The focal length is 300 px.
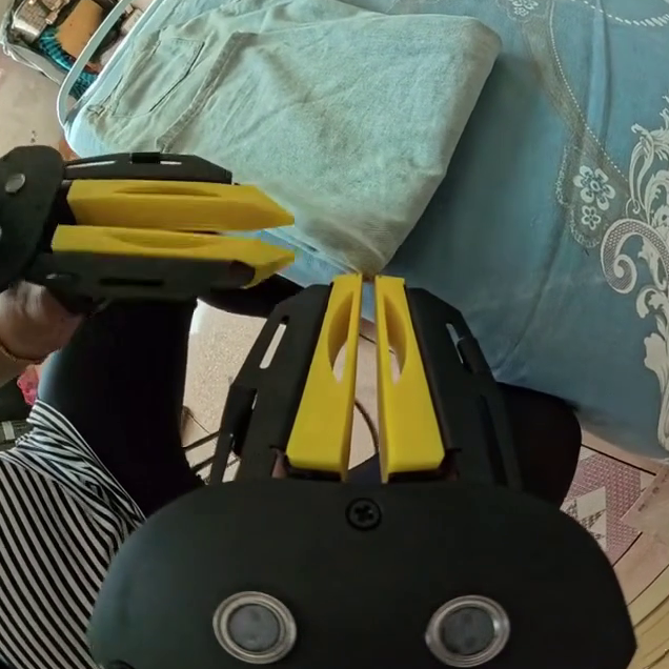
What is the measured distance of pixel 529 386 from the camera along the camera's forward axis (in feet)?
0.743

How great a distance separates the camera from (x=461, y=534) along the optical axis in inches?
1.78

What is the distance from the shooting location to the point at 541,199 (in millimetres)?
196

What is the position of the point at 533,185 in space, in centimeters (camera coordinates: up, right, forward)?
(12.4, 17.3, 19.7)

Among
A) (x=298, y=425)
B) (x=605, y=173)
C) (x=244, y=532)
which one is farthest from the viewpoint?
(x=605, y=173)

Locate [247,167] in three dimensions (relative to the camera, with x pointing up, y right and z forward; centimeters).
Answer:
(17.7, -9.8, 28.1)

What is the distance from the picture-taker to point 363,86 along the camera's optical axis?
23.2 centimetres

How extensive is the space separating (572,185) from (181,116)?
0.502 m

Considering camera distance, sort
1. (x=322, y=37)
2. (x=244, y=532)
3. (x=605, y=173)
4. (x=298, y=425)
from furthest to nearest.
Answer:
1. (x=322, y=37)
2. (x=605, y=173)
3. (x=298, y=425)
4. (x=244, y=532)

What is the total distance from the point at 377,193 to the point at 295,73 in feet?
0.705

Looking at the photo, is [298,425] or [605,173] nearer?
[298,425]

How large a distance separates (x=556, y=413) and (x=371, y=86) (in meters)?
0.360

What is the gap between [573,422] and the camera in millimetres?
209

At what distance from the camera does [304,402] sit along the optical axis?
75 millimetres

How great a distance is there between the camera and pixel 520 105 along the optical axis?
19.2 centimetres

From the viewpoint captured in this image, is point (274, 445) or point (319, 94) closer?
point (274, 445)

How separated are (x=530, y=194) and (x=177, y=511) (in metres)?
0.292

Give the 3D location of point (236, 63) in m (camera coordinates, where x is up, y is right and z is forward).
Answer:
(0.381, -0.155, 0.298)

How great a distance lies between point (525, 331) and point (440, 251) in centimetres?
9.8

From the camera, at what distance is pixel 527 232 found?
20.3cm

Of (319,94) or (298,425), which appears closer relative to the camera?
(298,425)

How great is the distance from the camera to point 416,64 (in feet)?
0.646

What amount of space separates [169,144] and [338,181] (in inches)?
11.14
